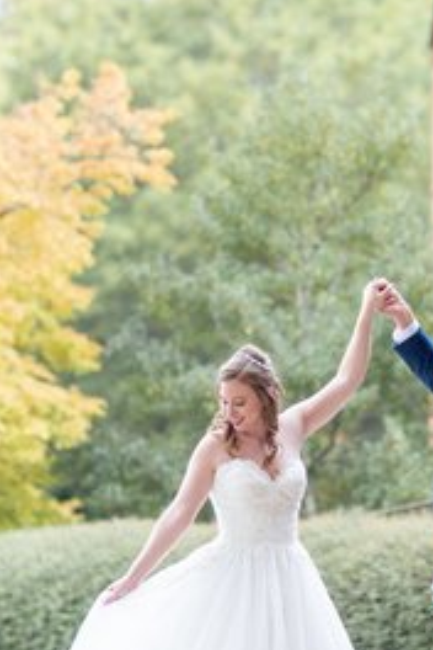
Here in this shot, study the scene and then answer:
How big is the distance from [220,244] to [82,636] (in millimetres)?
19815

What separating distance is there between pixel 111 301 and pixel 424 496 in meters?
18.8

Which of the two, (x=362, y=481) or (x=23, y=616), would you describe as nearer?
(x=23, y=616)

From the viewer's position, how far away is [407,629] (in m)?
17.1

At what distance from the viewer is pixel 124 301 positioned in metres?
44.6

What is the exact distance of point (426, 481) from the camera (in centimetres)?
2577

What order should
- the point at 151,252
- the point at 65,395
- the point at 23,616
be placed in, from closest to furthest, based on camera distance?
the point at 23,616
the point at 65,395
the point at 151,252

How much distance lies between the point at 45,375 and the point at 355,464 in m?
3.69

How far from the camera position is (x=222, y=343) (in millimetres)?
30150

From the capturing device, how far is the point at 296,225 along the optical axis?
94.0 ft

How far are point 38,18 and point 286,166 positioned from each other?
22500 millimetres

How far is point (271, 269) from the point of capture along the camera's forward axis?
95.7 ft

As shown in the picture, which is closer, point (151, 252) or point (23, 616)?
point (23, 616)

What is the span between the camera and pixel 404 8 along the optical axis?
55.9 m

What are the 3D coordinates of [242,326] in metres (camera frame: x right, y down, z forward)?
(0.28, 0.01, 28.71)

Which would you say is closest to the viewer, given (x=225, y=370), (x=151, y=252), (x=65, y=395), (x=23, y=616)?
(x=225, y=370)

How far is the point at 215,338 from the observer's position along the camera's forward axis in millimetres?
29636

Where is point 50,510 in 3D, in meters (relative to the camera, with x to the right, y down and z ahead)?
(-1.70, 1.90, 27.23)

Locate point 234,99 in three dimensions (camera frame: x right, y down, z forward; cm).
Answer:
(35, -426, 5025)

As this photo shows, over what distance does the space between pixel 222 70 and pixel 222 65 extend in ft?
1.71

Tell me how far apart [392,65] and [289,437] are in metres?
43.3

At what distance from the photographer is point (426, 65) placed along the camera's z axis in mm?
54492
